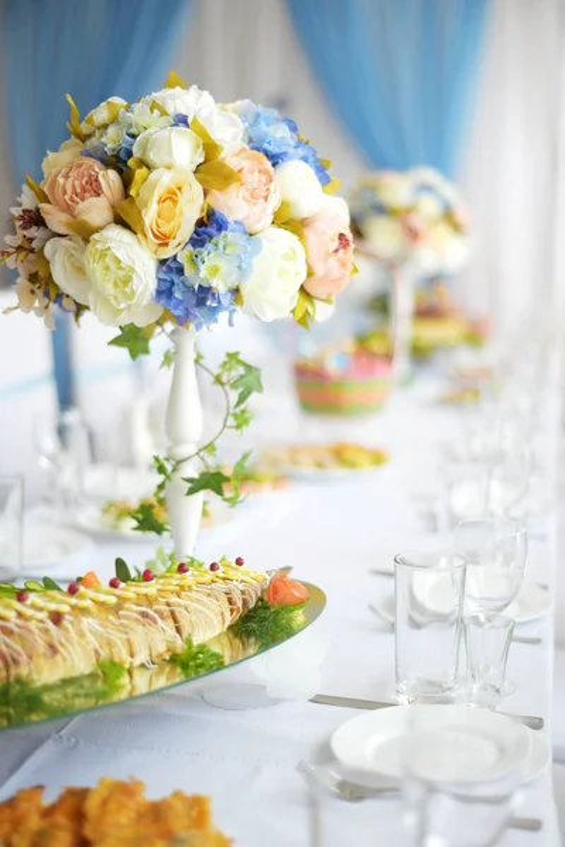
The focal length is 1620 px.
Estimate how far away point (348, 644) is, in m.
1.616
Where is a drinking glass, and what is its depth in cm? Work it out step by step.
Location: (428, 624)
Edge pixels: (424, 702), (431, 552)
Span in the image = √((431 − 424)² + (702 − 552)²) = 150 px
True span ≈ 13.4 cm
Depth = focal length × true span ÷ span in the image = 1620 × 13.4 ÷ 150 = 144.7 cm
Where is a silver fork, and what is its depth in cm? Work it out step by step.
Location: (387, 789)
Edge pixels: (297, 770), (543, 826)
Span in the image = √((543 − 297)² + (826 − 770)²) = 252 px
True span ≈ 20.0 cm
Depth = focal length × true span ÷ span in the image = 1620 × 20.0 ÷ 252 = 128.6 cm
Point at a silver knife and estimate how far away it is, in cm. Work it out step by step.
Location: (375, 703)
Edge pixels: (312, 698), (541, 720)
Span in the image = √((541 − 312)² + (720 − 698)²) = 230 px
True span ≈ 20.2 cm
Depth = focal length × true span ÷ span in the image = 1620 × 20.2 ÷ 230 = 142.3 cm
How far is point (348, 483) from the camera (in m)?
2.387
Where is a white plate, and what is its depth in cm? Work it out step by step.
Location: (393, 726)
Edge pixels: (334, 734), (545, 746)
Span in the image = √((545 − 334)² + (746 − 734)²) = 211 px
True span ≈ 17.6 cm
Depth = focal length × true span ÷ span in the image = 1620 × 17.6 ÷ 211 = 135.1 cm
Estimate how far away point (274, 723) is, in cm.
142.7
